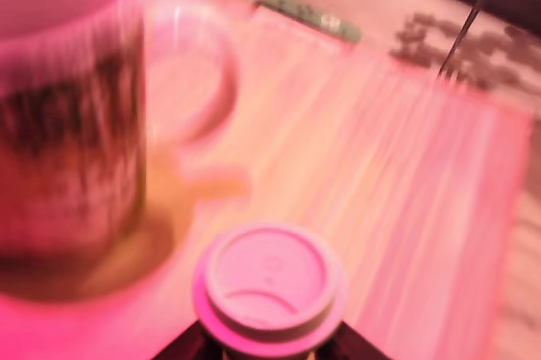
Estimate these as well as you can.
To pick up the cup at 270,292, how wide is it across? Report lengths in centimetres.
Roughly 3.3 centimetres

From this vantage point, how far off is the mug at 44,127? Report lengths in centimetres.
Roughly 10.3 centimetres

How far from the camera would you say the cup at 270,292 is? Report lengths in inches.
Roughly 3.7 inches

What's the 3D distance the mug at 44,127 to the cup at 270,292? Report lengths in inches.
Roughly 2.6 inches

